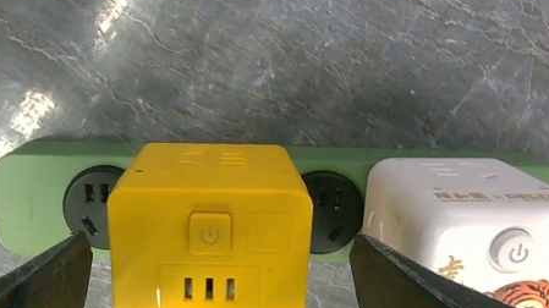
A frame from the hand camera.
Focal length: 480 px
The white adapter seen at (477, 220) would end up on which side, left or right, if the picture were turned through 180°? Left
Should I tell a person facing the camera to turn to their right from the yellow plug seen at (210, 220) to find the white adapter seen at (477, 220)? No
